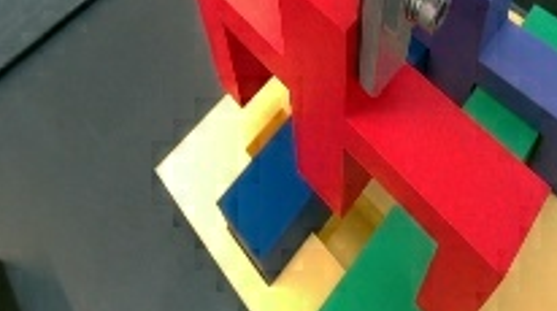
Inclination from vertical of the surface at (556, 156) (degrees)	1
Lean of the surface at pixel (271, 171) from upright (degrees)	89
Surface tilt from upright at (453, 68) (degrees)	0
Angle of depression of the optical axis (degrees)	58
